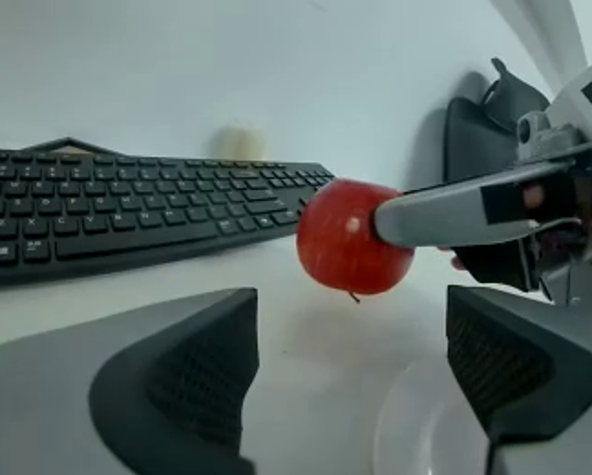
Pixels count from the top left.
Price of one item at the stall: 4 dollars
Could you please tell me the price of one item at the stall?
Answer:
4 dollars
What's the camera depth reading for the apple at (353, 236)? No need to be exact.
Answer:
0.15 m
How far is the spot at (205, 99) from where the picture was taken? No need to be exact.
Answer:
0.36 m
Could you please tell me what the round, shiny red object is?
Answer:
It is a red apple.
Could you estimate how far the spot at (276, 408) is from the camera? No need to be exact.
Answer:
0.14 m
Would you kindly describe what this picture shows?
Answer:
A robot gripper holds a red apple above a white surface beside a black keyboard, with the dark-padded jaws of another gripper in the foreground.
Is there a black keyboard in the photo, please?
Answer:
Yes, there is a black keyboard on the left.
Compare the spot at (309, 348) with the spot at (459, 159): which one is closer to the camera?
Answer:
the spot at (309, 348)
